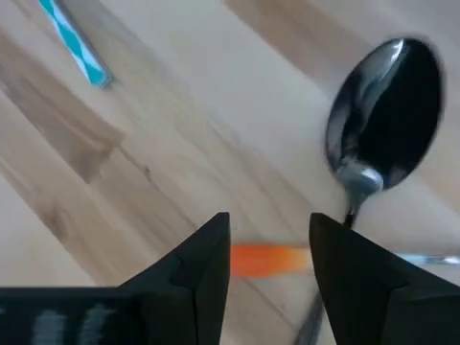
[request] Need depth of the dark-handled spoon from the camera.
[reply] 4.8 in
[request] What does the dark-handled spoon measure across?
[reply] 1.7 in
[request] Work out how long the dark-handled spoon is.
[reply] 2.7 in
